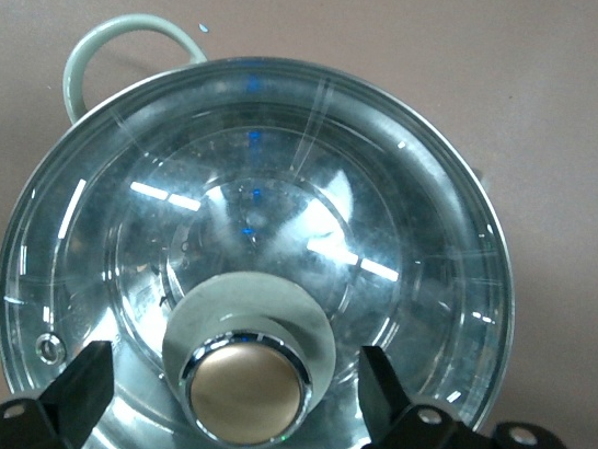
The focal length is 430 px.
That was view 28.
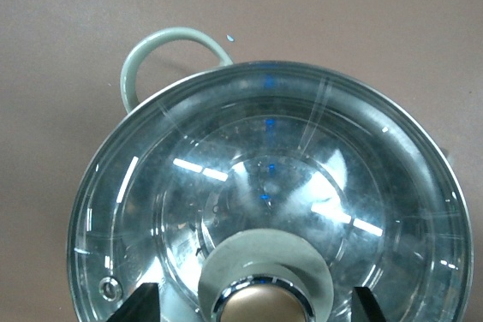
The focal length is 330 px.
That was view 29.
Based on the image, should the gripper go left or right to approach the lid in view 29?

left

